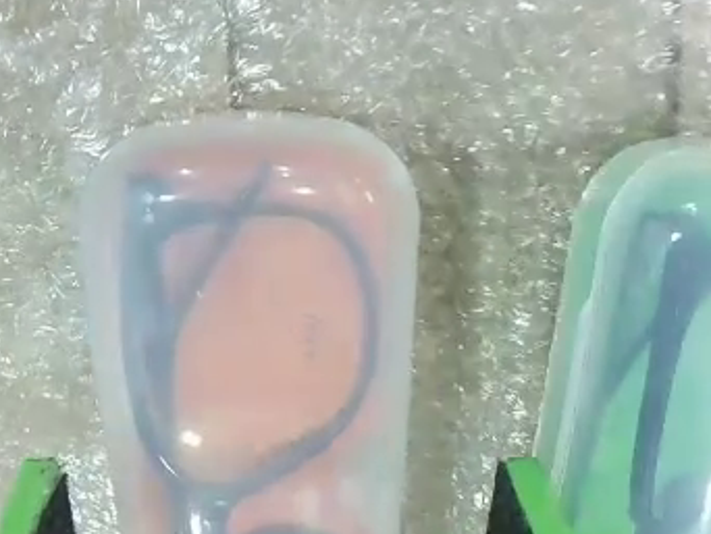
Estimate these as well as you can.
Along the camera's viewing axis, pixel (294, 493) is 165 millimetres out.
The Euclidean distance from pixel (406, 134) to pixel (46, 113) measures 76 millimetres.
In camera coordinates, pixel (215, 485) has a depth of 164 millimetres.
Pixel (406, 134) sits 149 millimetres from the camera.
Behind pixel (678, 188), at a greater camera distance, sits pixel (543, 318), by 26 millimetres.
The camera is separated from pixel (46, 113) by 149 millimetres.
From the viewpoint of this photo, pixel (660, 117) is 146 millimetres away.
